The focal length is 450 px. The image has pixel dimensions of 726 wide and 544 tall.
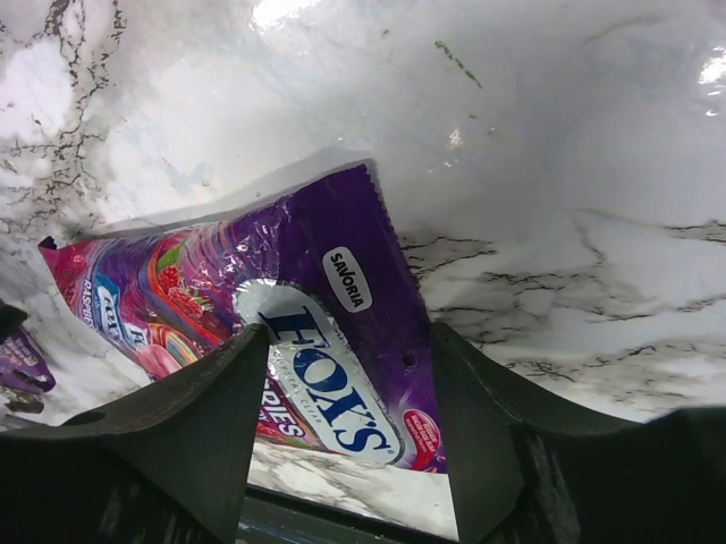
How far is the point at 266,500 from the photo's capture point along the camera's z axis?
0.382m

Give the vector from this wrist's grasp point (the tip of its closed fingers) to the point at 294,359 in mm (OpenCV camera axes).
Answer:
(-18, 10, 3)

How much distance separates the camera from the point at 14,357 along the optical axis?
33.9cm

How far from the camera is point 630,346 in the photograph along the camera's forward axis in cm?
12.3

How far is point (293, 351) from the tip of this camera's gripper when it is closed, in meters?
0.020

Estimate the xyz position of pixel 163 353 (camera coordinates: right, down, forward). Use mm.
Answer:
(-80, 31, 176)

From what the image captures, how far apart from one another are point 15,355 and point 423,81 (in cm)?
38.2

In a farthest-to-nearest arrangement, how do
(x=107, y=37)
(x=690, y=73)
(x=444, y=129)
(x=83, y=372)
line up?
1. (x=83, y=372)
2. (x=107, y=37)
3. (x=444, y=129)
4. (x=690, y=73)

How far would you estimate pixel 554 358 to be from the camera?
0.138 metres

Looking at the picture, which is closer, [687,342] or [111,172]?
[687,342]

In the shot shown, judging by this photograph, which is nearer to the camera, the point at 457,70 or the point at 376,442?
the point at 457,70

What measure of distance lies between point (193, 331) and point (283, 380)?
37mm

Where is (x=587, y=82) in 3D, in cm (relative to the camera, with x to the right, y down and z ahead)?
(4.4, -3.8, 8.7)

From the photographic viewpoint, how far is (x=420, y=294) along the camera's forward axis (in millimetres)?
143

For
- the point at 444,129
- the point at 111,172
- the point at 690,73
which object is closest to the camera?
the point at 690,73

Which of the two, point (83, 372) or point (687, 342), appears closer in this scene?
point (687, 342)

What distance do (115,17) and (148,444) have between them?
11.7 centimetres

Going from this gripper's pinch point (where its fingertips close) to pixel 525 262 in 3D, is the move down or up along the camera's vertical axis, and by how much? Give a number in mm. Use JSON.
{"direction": "up", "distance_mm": 23}

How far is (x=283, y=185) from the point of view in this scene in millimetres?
136

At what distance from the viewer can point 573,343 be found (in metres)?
0.130

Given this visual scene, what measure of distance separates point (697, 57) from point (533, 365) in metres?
0.094

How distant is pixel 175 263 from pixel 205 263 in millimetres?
15

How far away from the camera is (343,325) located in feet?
0.454

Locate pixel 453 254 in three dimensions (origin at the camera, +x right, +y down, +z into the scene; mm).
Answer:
(25, -6, 127)

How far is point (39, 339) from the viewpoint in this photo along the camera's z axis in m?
0.338

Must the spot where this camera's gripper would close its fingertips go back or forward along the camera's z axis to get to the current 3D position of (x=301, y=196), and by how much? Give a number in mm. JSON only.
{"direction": "back", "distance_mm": 28}
